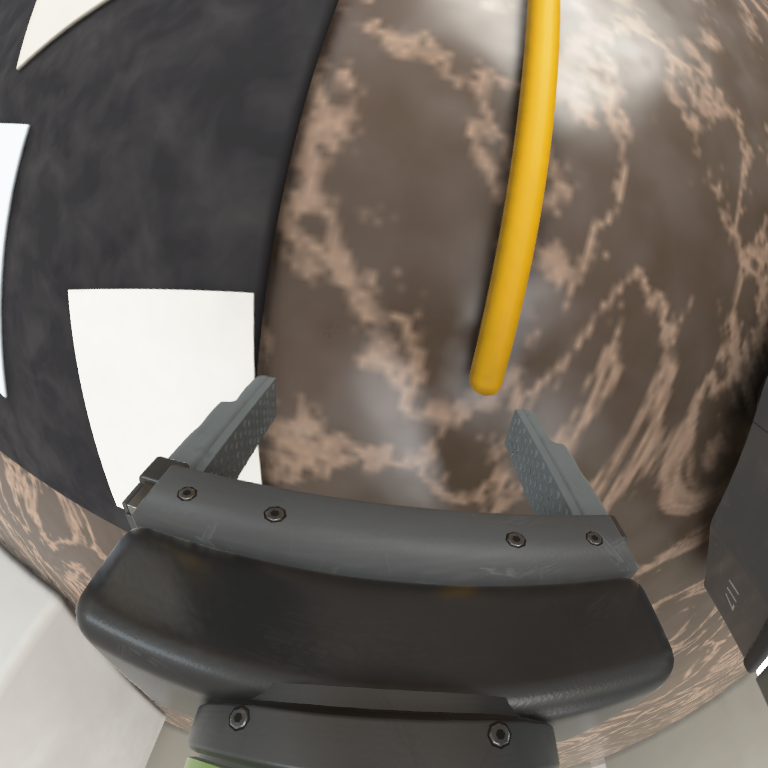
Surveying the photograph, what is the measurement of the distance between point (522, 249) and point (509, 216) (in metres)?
0.02

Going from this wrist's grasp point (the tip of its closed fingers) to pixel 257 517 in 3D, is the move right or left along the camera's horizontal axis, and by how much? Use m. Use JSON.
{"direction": "left", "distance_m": 0.030}

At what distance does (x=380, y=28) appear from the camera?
0.463ft

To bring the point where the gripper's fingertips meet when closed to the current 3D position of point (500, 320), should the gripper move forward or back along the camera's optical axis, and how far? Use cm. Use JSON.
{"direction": "forward", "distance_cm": 2.1}

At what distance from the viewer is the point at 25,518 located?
1.239ft

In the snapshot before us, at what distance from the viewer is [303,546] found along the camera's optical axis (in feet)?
0.20

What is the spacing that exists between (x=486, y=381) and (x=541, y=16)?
227 millimetres

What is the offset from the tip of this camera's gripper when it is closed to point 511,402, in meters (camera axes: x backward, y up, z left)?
(-0.061, 0.001, -0.078)

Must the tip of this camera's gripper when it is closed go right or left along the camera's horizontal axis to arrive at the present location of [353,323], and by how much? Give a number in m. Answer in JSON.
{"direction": "left", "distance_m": 0.023}

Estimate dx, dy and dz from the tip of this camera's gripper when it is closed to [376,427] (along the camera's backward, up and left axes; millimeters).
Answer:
(-75, -16, 10)

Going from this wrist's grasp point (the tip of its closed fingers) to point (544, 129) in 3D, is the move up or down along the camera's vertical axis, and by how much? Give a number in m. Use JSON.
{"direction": "up", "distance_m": 0.147}

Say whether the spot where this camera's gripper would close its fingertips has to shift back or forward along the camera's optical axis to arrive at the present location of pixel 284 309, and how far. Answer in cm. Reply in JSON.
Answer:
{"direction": "forward", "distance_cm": 5.0}

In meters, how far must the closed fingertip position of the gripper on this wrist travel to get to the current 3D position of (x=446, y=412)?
0.08

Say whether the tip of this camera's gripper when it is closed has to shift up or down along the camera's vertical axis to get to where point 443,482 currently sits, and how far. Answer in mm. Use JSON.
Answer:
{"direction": "down", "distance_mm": 58}

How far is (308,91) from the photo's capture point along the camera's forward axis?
16.1cm

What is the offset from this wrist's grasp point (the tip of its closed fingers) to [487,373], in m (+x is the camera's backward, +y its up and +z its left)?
(-0.032, 0.019, -0.053)

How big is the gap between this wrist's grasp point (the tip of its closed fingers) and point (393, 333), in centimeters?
6.7

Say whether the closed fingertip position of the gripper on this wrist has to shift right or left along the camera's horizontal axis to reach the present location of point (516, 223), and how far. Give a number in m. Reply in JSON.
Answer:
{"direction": "right", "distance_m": 0.064}

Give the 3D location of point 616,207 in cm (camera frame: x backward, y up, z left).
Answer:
(-17.1, 10.9, -14.4)
